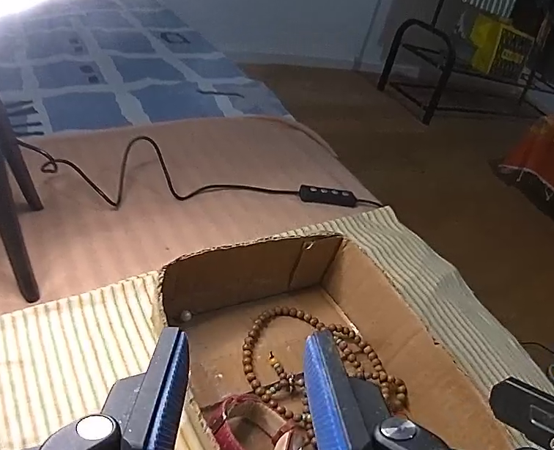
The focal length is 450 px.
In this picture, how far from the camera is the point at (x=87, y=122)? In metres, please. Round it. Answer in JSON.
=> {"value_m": 0.56}
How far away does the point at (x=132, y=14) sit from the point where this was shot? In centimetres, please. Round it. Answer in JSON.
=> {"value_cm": 103}
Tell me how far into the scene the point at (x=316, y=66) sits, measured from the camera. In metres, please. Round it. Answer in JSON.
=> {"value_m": 2.00}
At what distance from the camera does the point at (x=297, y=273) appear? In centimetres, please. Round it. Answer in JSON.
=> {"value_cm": 38}
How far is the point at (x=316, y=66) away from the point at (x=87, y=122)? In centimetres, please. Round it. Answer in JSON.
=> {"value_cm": 162}
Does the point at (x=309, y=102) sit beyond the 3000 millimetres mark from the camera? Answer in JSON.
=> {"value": false}
